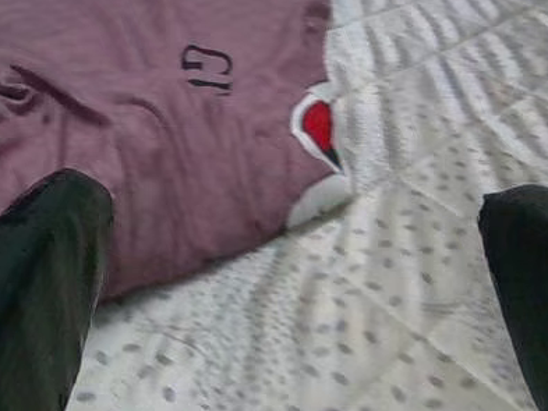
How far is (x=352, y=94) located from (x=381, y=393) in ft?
0.936

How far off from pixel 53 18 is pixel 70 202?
19.13 inches

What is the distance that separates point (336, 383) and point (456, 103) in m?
0.306

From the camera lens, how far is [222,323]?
312 millimetres

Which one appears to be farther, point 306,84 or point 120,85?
point 306,84

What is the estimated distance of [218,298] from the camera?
1.061 ft

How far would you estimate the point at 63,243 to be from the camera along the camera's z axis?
7.7 centimetres

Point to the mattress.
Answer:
(478, 167)

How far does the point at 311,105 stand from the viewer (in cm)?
41.9

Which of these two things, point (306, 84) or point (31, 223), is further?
point (306, 84)

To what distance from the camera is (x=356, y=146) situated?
44.2 centimetres

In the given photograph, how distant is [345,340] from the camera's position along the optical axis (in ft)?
1.019

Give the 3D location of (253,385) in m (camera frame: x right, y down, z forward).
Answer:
(-0.011, 0.089, 0.286)

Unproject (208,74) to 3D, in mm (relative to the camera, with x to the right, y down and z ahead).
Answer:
(-52, -104, 443)

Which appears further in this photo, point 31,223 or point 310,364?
point 310,364

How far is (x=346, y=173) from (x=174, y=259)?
0.454ft

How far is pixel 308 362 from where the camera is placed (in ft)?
0.979

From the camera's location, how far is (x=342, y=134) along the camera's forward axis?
45.3 cm
